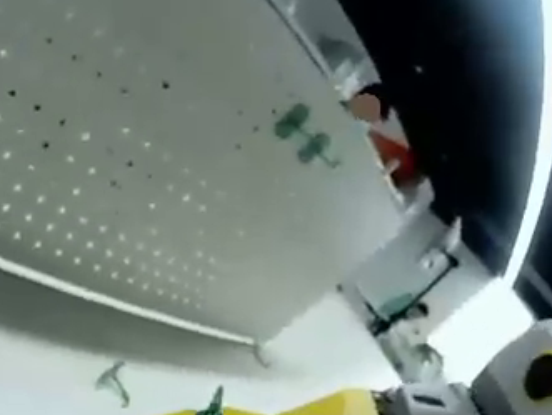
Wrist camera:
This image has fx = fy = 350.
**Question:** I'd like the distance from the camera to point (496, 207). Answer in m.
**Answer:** 4.023 metres

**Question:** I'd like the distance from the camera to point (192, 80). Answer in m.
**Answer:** 0.290 metres

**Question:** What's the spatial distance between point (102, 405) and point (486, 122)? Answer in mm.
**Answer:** 3831 millimetres

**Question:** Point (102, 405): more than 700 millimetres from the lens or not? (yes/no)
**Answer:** no

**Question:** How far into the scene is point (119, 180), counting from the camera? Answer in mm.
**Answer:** 312 millimetres

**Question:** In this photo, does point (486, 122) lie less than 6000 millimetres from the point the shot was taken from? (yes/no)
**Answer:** yes

